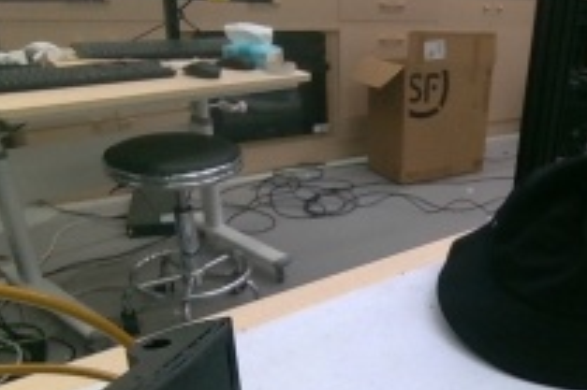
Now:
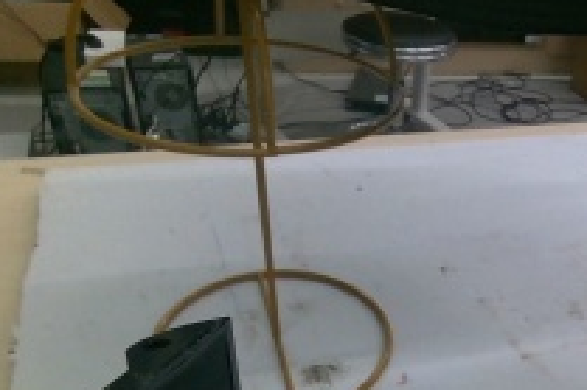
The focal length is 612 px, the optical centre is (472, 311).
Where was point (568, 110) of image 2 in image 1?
[374, 193]
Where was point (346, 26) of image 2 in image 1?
[110, 158]
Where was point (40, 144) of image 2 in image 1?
out of view
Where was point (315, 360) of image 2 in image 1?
out of view
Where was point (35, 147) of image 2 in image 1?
out of view
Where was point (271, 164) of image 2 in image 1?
out of view
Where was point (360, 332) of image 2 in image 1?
out of view
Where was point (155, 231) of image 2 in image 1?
out of view
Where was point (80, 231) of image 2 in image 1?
out of view
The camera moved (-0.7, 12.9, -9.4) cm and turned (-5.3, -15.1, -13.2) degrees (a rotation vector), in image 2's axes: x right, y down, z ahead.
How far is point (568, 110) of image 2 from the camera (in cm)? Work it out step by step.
In image 1: (374, 193)
Lens distortion: small
With the camera's turn undone = (374, 193) rotated by (5.3, 15.1, 13.2) degrees = (572, 132)
Parallax in y = 132 - 110 = 22 px
Pixels from centre = 132 - 311 = -179 px
Depth = (focal length * move down - pixels from centre * move ahead) / parallax = (612 * 12.9 - (-179) * (-9.4)) / 22 = (7894.8 - 1682.6) / 22 = 6212.2 / 22 = 282.4 cm
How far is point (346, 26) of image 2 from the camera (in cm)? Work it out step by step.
In image 1: (110, 158)
Lens distortion: small
With the camera's turn undone = (110, 158) rotated by (5.3, 15.1, 13.2) degrees = (339, 59)
Parallax in y = 59 - 26 = 33 px
Pixels from centre = 59 - 311 = -252 px
Depth = (focal length * move down - pixels from centre * move ahead) / parallax = (612 * 12.9 - (-252) * (-9.4)) / 33 = (7894.8 - 2368.8) / 33 = 5526 / 33 = 167.5 cm
